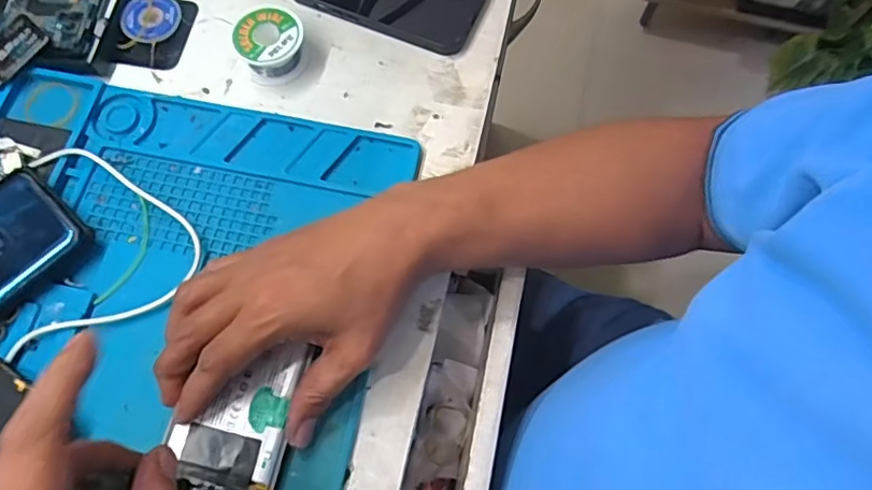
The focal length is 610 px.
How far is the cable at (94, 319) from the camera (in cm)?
40.5
